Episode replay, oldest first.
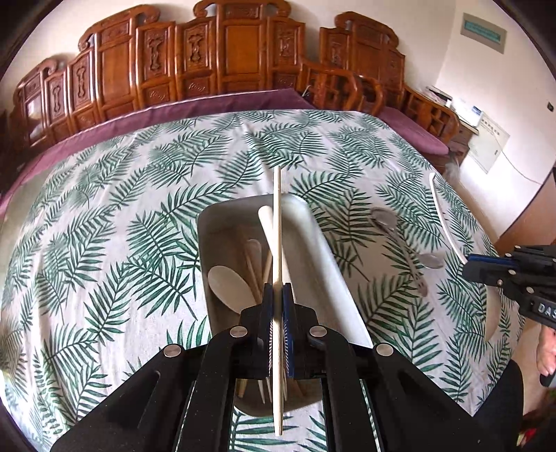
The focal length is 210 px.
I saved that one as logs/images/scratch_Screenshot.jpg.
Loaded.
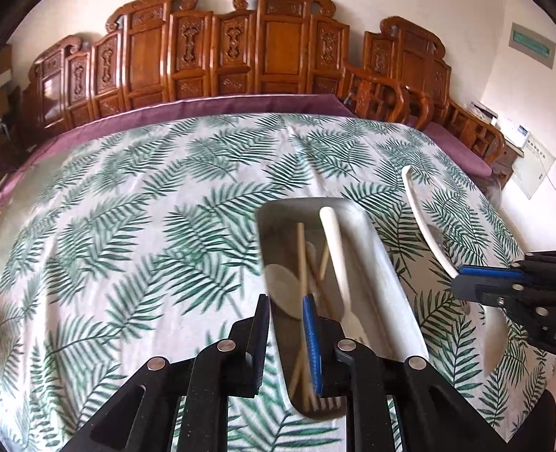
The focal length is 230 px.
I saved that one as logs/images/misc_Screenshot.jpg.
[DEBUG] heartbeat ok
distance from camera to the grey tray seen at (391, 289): 7.7 inches
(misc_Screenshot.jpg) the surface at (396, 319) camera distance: 7.3 inches
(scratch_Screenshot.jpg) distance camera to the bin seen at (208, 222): 8.8 inches
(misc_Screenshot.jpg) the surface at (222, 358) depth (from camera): 2.7 inches
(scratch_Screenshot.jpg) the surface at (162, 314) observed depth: 7.7 inches
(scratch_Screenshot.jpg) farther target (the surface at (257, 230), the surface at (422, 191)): the surface at (422, 191)
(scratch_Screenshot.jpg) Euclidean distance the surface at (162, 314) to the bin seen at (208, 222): 4.5 inches
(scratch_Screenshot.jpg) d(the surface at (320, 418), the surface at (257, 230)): 9.0 inches
